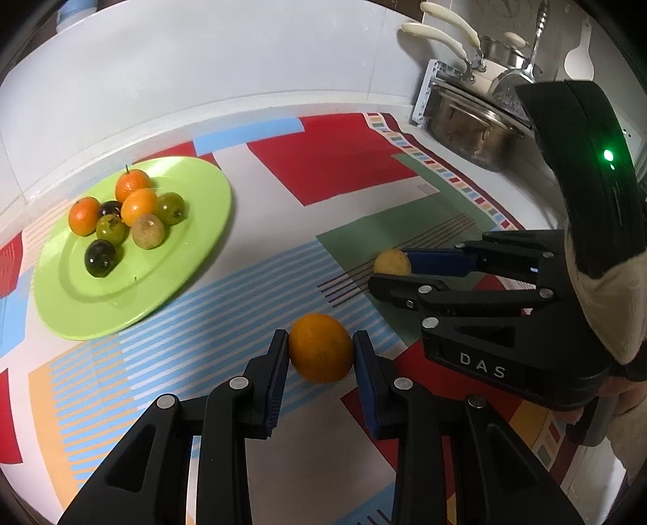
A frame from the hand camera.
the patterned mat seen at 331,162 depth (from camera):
27.3 centimetres
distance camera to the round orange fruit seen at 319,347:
10.5 centimetres
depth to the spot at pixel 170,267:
14.7 centimetres
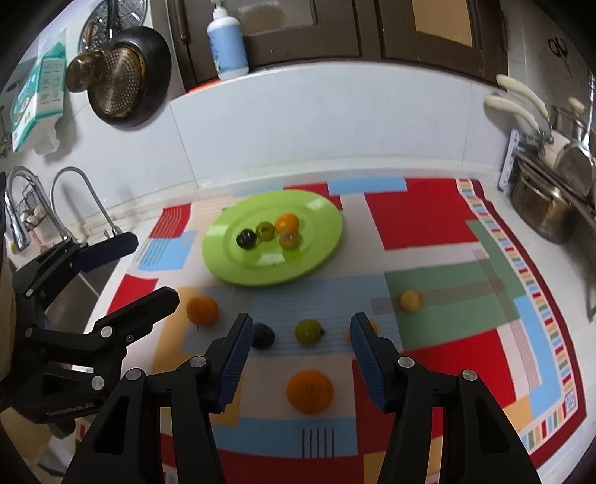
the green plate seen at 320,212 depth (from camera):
36.2 centimetres
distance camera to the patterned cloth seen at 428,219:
34.0 centimetres
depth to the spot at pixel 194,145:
38.0 centimetres
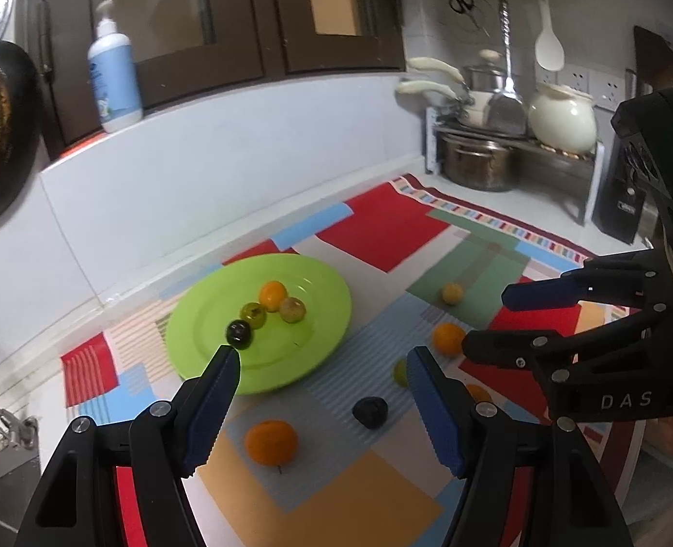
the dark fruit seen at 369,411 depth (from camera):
21.1 centimetres
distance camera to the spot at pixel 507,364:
11.9 centimetres
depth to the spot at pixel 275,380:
24.7 centimetres
